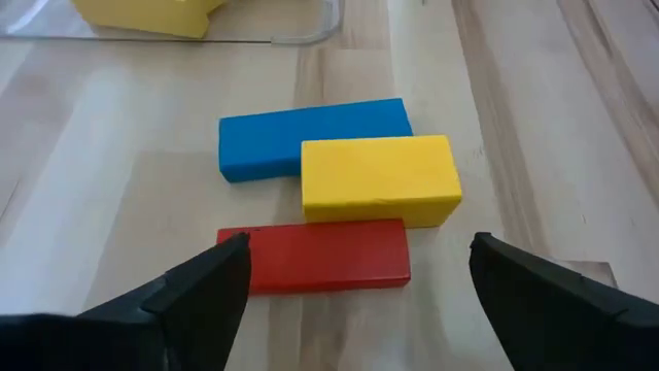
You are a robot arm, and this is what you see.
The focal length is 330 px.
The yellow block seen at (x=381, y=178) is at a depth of 12.8 centimeters.
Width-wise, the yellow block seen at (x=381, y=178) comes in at 3.3 centimeters.
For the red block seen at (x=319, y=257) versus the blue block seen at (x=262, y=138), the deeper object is the blue block.
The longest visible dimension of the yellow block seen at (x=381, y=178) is 6.0 centimeters.
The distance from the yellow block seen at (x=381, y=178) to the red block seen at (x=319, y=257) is 3.9 centimeters.
